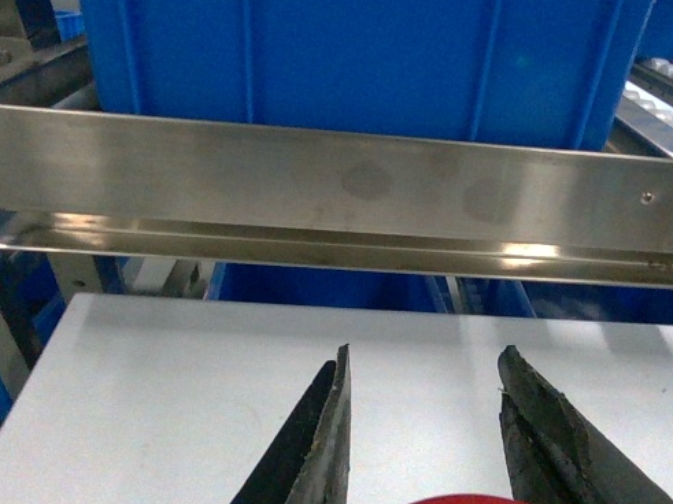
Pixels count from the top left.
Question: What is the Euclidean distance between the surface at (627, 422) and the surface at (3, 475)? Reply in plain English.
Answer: Around 16.6 in, point to point.

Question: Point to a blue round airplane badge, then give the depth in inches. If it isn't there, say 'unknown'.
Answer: unknown

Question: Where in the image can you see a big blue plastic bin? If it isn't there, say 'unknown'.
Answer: (362, 13)

